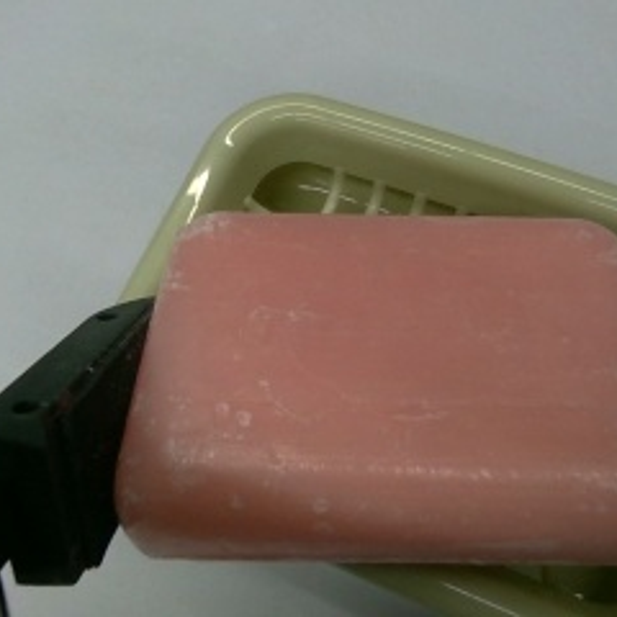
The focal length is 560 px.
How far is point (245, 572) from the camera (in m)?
0.124
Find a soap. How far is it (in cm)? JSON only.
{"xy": [410, 399], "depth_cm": 7.0}
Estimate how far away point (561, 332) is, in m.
0.075
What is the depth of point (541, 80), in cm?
15.7
